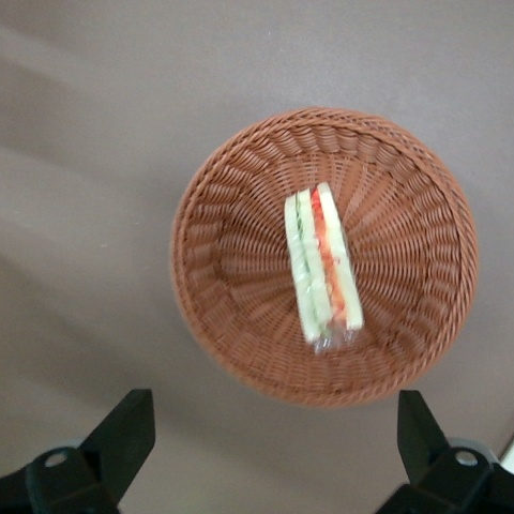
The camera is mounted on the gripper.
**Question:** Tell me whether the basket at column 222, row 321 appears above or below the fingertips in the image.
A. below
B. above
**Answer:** B

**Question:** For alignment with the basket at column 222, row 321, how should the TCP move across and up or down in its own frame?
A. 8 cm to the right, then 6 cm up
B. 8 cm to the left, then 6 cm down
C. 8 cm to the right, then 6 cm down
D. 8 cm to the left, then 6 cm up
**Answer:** B

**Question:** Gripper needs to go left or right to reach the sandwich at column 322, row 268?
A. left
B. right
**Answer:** B

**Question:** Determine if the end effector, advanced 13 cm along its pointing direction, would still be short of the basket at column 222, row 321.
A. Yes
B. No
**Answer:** A

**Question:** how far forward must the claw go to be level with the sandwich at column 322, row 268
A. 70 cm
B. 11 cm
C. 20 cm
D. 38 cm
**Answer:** C

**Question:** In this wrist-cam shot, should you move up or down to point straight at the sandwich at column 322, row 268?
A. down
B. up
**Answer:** B

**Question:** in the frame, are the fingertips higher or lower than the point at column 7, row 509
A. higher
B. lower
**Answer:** A

